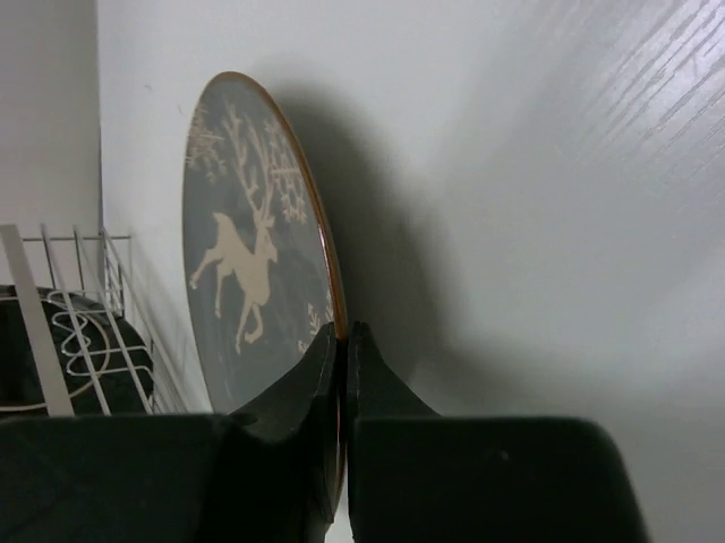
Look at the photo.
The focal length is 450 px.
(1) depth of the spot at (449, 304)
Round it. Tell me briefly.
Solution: Relative to the camera, the spot at (449, 304) sits at a depth of 14 cm.
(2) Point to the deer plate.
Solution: (244, 260)
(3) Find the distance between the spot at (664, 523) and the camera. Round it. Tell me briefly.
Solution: From the lens, the spot at (664, 523) is about 11 cm away.
